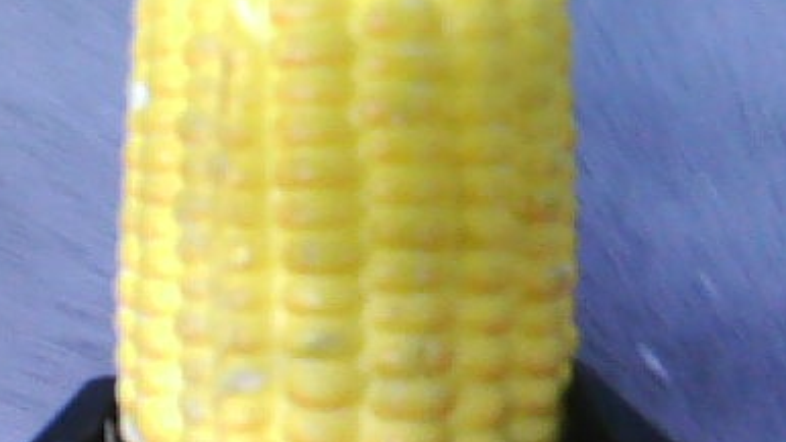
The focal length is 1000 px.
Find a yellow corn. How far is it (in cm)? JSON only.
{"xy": [347, 267], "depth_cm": 8.4}
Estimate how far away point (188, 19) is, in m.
0.093
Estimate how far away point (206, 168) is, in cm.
8.9
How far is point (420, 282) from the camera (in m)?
0.085
